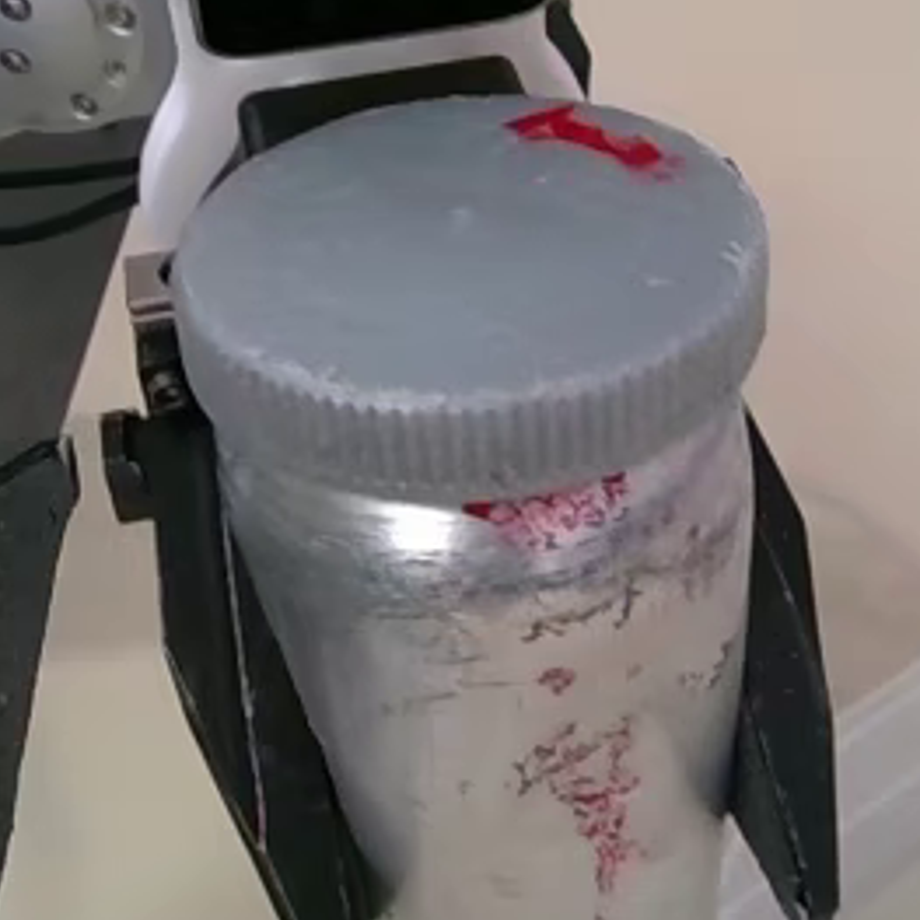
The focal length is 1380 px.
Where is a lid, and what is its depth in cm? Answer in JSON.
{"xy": [466, 299], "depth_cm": 9.6}
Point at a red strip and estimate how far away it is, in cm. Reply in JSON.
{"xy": [557, 124], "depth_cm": 12.1}
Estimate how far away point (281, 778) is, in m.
0.123
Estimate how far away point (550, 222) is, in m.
0.105
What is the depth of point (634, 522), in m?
0.097
